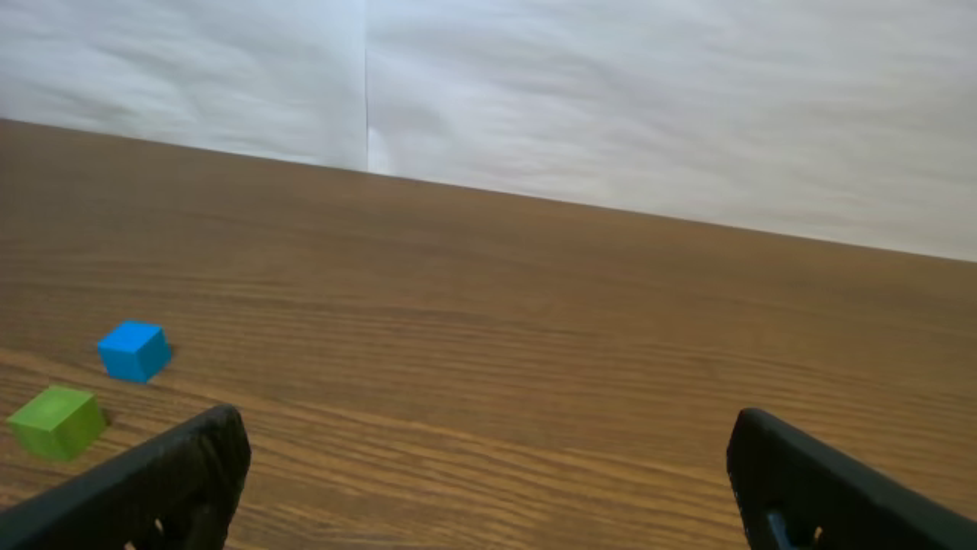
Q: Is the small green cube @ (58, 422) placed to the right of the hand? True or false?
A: False.
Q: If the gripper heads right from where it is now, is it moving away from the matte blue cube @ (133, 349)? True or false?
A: True.
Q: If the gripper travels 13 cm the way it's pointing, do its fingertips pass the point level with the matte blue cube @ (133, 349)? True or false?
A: False.
